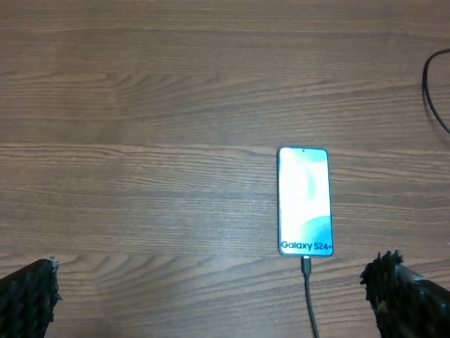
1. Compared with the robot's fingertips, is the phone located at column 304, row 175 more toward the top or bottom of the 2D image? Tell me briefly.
The phone located at column 304, row 175 is closer to the top edge than the robot's fingertips.
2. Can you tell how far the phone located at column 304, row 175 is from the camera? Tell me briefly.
The camera is separated from the phone by 456 mm.
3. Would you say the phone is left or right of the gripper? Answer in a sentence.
Aligning the TCP with the phone requires a shift to the right.
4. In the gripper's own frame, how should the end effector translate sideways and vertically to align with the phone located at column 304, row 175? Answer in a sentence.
The gripper should go 149 mm to the right and 136 mm down.
